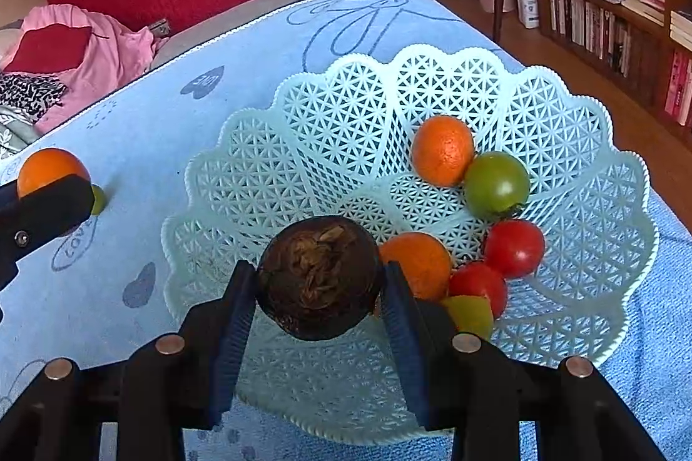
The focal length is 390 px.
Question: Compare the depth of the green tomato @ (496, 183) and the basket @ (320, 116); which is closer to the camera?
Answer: green tomato

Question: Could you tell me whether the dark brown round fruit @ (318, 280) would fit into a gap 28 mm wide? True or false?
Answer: false

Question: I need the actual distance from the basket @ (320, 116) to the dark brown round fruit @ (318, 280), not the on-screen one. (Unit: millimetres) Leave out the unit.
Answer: 148

